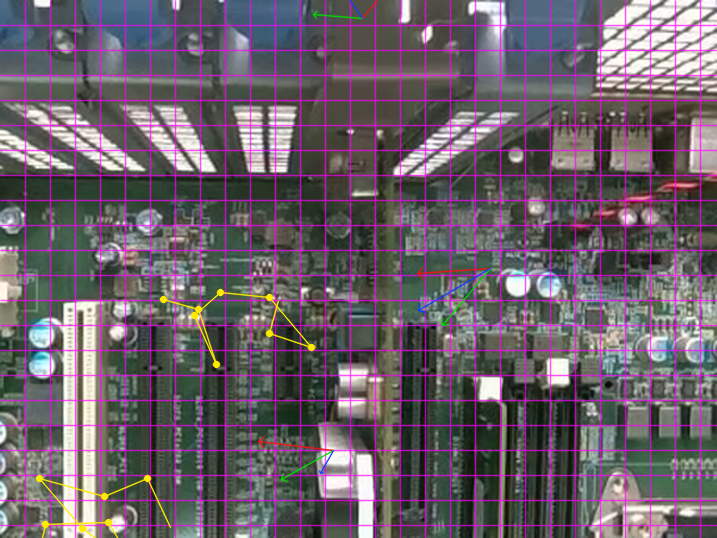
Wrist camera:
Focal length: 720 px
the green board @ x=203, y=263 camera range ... 21.9cm.
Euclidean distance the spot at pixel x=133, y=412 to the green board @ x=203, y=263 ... 5.1cm.
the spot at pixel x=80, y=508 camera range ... 20.4cm.
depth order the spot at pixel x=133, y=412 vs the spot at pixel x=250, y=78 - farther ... The spot at pixel x=133, y=412.
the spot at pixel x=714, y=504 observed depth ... 23.6cm.
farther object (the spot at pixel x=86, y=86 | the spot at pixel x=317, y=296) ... The spot at pixel x=317, y=296.
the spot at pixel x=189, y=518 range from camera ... 21.7cm.
